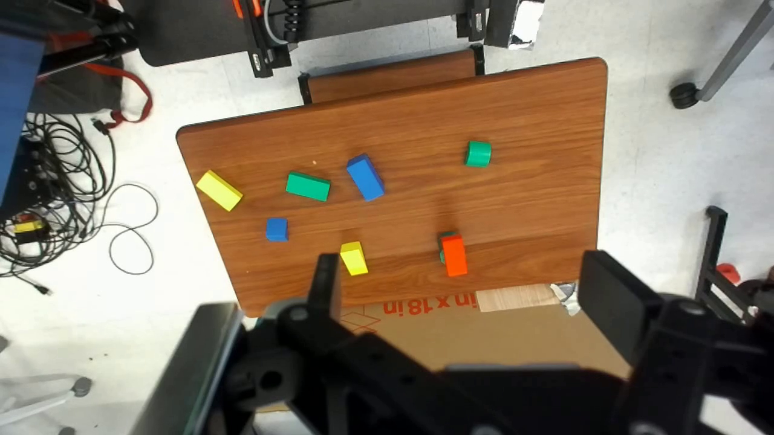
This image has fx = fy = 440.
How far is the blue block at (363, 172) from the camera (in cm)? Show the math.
Actual span ≈ 6.4 cm
Edge pixels: (354, 157), (377, 197)
Span in pixels = √((377 − 354)² + (197 − 157)²) = 46 px
Depth = focal length × actual span / span in pixels = 440 × 6.4 / 46 = 61.2 cm
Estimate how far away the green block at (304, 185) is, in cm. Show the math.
Actual span ≈ 6.2 cm
Edge pixels: (287, 181), (328, 191)
Span in pixels = √((328 − 287)² + (191 − 181)²) = 42 px
Depth = focal length × actual span / span in pixels = 440 × 6.2 / 42 = 65.0 cm
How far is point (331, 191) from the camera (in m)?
0.67
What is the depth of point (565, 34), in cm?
121.6
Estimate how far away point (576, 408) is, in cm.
8.5
